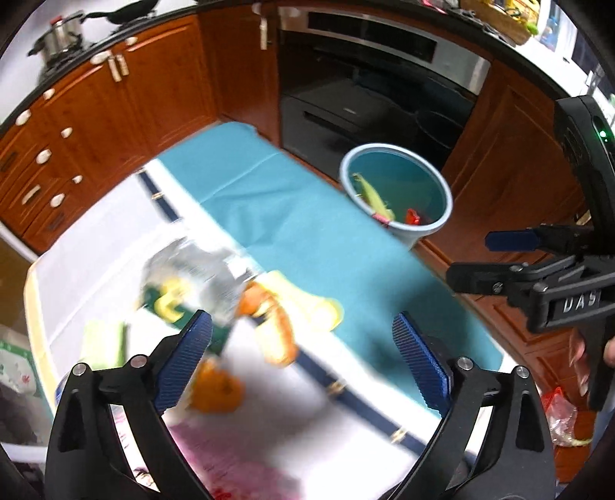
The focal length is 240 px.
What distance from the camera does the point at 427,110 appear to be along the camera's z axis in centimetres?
41.3

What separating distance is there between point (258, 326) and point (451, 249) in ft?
2.14

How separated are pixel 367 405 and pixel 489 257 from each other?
0.60 metres

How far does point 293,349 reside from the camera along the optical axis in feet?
0.67

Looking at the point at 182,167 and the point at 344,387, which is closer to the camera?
the point at 344,387

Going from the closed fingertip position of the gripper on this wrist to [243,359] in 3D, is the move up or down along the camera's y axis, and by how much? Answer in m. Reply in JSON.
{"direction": "down", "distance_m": 0.074}

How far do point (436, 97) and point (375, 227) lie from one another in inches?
14.54

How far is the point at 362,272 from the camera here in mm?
265

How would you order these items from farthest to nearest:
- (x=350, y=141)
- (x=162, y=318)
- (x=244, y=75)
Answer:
1. (x=244, y=75)
2. (x=350, y=141)
3. (x=162, y=318)

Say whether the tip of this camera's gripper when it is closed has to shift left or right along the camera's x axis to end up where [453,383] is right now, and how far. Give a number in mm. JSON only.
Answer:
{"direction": "right", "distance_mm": 54}

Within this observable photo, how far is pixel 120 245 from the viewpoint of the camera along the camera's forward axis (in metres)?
0.27

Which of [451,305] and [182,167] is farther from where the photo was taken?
[182,167]

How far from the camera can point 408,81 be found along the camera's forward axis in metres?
0.39

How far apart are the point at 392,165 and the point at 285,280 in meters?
0.41

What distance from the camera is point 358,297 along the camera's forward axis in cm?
25.0

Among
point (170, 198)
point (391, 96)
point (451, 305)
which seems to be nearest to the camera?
point (451, 305)

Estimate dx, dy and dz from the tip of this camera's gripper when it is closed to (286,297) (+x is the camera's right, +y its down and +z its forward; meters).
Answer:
(-0.014, 0.015, 0.115)

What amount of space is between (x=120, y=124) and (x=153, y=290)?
102.3 centimetres

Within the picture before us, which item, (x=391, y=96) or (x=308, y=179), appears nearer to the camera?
(x=308, y=179)

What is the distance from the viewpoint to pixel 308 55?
0.51 meters

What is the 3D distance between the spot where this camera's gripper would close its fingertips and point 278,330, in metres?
0.10

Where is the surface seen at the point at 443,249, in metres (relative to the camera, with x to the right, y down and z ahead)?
(0.454, -0.002, 0.653)

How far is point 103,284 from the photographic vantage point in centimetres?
24.2

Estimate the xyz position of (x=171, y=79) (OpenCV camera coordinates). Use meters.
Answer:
(-0.591, -0.782, 0.749)

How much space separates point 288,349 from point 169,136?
1.22 metres

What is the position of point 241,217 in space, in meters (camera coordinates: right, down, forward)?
(-0.076, -0.042, 0.297)

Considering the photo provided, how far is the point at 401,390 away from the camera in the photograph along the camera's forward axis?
0.20 m
